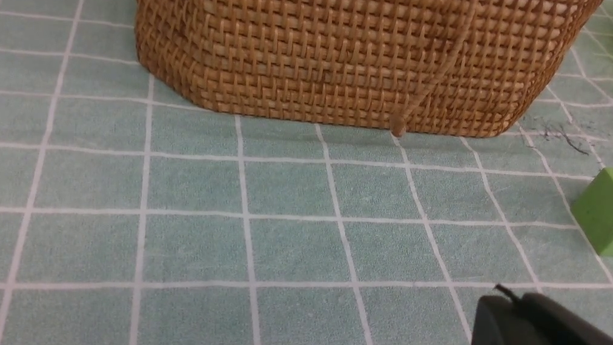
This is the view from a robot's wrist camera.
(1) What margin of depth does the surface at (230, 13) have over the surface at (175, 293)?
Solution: 3.7 centimeters
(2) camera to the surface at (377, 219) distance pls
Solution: 29.8 centimeters
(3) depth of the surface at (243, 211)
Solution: 27.9 centimeters
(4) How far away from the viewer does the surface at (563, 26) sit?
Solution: 28.6 centimeters
